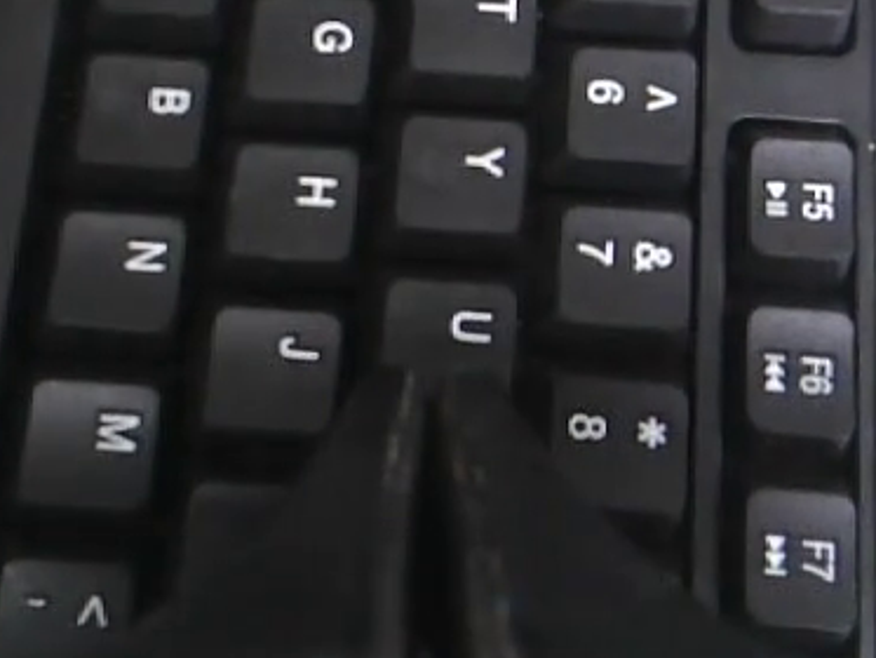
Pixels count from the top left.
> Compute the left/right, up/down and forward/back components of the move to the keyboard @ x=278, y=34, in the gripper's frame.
Left 0.017 m / up 0.043 m / forward 0.035 m
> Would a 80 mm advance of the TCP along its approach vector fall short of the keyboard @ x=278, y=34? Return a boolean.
False
